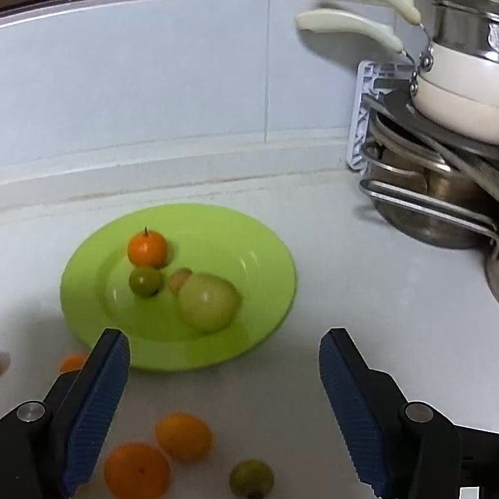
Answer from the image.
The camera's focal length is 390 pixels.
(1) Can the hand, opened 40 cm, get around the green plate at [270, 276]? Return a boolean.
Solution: true
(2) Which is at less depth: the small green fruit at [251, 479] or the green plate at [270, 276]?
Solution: the small green fruit
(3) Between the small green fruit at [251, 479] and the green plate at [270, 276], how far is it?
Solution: approx. 19.1 cm
